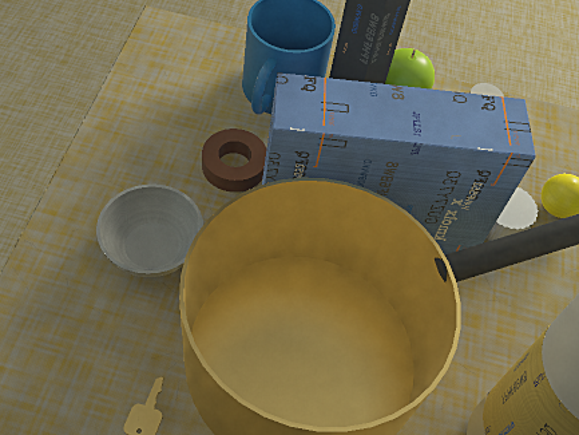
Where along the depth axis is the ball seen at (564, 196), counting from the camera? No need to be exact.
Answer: Approx. 0.70 m.
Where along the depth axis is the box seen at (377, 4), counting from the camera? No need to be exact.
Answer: Approx. 0.64 m.
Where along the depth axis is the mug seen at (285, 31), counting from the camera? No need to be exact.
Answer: Approx. 0.78 m.
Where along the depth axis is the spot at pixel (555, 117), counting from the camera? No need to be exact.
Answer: Approx. 0.81 m.
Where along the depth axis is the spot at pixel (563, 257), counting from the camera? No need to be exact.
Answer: Approx. 0.71 m.
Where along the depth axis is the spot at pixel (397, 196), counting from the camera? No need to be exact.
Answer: Approx. 0.62 m.
